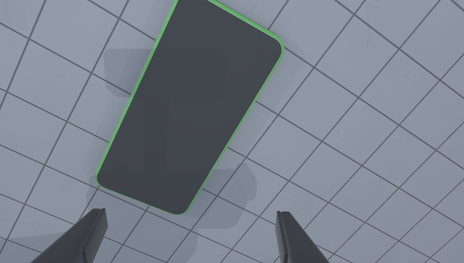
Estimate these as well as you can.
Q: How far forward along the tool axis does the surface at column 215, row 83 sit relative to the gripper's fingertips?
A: ~89 mm
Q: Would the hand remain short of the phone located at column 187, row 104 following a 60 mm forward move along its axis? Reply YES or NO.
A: YES
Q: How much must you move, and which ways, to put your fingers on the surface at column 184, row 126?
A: Left: 13 mm; up: 4 mm; forward: 88 mm
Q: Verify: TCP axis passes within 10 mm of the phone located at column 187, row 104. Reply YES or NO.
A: NO
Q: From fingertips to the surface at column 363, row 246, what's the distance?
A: ~206 mm
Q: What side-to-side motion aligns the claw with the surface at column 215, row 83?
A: Right: 9 mm
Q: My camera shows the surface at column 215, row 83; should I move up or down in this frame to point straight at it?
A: Up
